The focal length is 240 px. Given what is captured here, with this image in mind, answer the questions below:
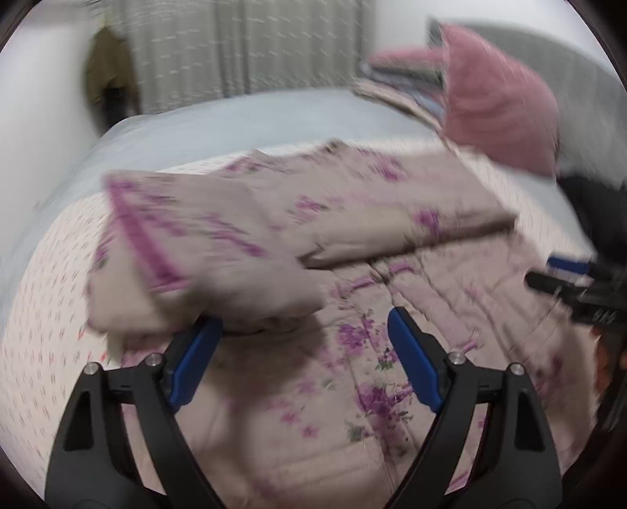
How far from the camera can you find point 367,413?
0.460ft

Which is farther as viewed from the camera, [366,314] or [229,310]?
[366,314]

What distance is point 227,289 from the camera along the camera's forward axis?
0.105 meters

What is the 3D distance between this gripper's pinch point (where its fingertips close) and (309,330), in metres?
0.064

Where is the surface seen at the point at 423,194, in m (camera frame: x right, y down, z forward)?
(0.148, -0.066, 0.267)

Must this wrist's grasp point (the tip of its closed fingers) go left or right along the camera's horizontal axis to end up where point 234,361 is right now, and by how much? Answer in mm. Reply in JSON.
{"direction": "left", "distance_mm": 53}

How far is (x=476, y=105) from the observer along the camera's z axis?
41.0cm

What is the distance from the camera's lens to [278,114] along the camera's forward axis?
2.392 feet

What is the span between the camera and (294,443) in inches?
4.92

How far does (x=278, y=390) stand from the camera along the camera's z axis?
0.154 m

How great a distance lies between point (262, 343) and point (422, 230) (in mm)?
201

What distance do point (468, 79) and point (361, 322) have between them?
0.643 meters

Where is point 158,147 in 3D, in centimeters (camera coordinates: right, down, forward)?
(-44.8, -30.9, 59.7)

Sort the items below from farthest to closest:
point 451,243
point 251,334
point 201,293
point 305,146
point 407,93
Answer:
point 407,93
point 305,146
point 451,243
point 251,334
point 201,293

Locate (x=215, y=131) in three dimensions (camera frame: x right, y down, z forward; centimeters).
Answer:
(-27.1, -35.9, 64.4)

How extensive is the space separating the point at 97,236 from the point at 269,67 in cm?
200.5

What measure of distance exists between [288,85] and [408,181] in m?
2.022

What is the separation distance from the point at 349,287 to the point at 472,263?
0.506ft

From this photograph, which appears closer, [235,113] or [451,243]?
[451,243]

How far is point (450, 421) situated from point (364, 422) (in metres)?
0.122

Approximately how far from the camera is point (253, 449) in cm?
12.1

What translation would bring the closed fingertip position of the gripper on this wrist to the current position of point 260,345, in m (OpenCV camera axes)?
(-0.034, 0.042, 0.047)

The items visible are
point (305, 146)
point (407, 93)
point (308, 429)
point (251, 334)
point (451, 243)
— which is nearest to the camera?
point (308, 429)

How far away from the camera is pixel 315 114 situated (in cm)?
71.4

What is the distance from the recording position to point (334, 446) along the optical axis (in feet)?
0.403

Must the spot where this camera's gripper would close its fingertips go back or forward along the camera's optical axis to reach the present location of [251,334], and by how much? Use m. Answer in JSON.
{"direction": "forward", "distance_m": 0.053}

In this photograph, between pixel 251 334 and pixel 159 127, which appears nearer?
pixel 251 334
